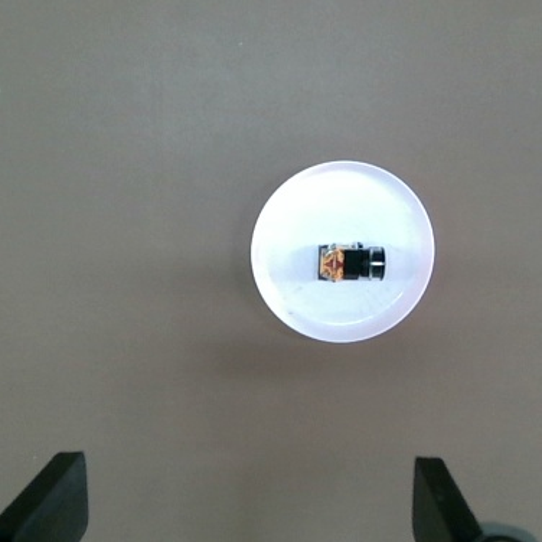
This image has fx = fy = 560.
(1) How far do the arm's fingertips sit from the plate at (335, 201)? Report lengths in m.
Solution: The plate at (335, 201) is 0.427 meters away.
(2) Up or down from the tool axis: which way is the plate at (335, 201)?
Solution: You'd move up.
